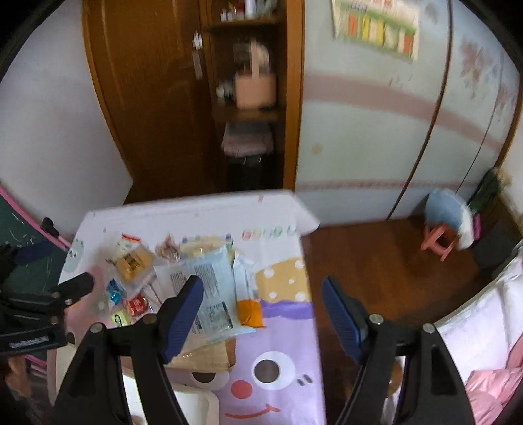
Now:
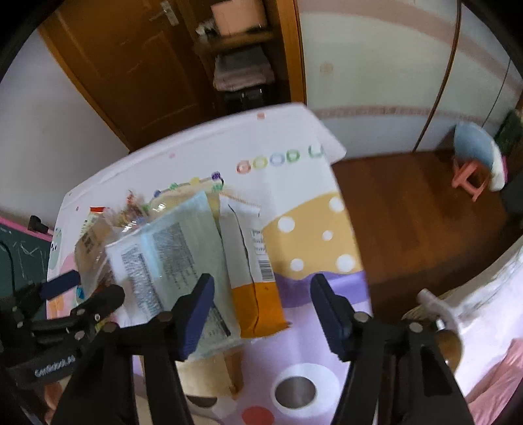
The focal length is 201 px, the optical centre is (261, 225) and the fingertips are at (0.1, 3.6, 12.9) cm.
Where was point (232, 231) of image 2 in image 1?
[240, 272]
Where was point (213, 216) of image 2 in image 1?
[230, 262]
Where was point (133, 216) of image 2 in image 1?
[170, 252]
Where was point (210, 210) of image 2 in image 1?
[227, 258]
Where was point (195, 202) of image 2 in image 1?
[221, 253]
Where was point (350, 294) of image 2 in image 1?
[301, 314]
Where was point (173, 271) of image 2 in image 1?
[205, 288]
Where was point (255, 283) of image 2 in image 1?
[250, 300]
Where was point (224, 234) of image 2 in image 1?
[235, 273]
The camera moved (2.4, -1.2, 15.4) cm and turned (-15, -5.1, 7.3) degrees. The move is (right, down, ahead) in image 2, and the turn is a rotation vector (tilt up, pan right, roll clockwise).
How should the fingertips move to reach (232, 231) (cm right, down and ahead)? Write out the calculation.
Match in image 1: (240, 272)
Lens distortion: small
Corrected for the turn = (240, 272) rotated by (15, 5.1, -7.3) degrees = (261, 220)
Disparity in x = 261 - 232 = 29 px
Pixels from centre = 261 - 261 = 0 px
Depth = (focal length * move right - pixels from centre * move ahead) / disparity = (201 * 2.4 - 0 * 15.4) / 29 = (482.4 - 0) / 29 = 482.4 / 29 = 16.6 cm
Right of the camera = (x - centre x) * depth / focal length = (232 - 261) * 16.6 / 201 = -2.4 cm
Down from the camera = (y - centre y) * depth / focal length = (231 - 225) * 16.6 / 201 = 0.5 cm
From the fingertips = (right, down, depth) - fingertips = (-2.4, 0.5, 16.6) - (0.1, 3.6, 12.9) = (-2.5, -3.1, 3.7) cm
Would closing now pinch that exact spot? no
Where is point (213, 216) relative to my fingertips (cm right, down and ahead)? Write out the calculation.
Match in image 1: (230, 262)
Lens distortion: small
Corrected for the turn = (230, 262) rotated by (15, 5.1, -7.3) degrees = (250, 211)
Disparity in x = 250 - 213 = 37 px
Pixels from centre = 250 - 261 = -11 px
Depth = (focal length * move right - pixels from centre * move ahead) / disparity = (201 * 2.4 - (-11) * 15.4) / 37 = (482.4 - (-169.4)) / 37 = 651.8 / 37 = 17.6 cm
Right of the camera = (x - centre x) * depth / focal length = (213 - 261) * 17.6 / 201 = -4.2 cm
Down from the camera = (y - centre y) * depth / focal length = (216 - 225) * 17.6 / 201 = -0.8 cm
From the fingertips = (right, down, depth) - fingertips = (-4.2, -0.8, 17.6) - (0.1, 3.6, 12.9) = (-4.3, -4.4, 4.7) cm
Would closing now pinch that exact spot? no
